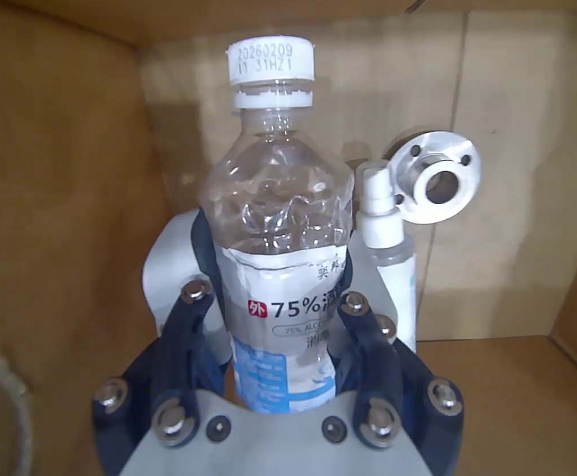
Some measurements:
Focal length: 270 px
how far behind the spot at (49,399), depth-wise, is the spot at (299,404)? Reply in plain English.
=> Approximately 1.5 in.
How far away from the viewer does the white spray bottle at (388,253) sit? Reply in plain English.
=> About 6.0 in from the camera.
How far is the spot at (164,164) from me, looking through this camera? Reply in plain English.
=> Roughly 6.4 in.
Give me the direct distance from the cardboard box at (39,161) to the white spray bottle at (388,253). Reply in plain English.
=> Around 6.3 in.
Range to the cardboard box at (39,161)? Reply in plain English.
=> I'd say 3.3 in.
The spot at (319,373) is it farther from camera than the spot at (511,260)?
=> No
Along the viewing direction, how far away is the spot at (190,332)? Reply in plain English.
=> 3.1 in.
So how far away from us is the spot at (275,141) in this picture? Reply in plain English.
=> Around 3.6 in.
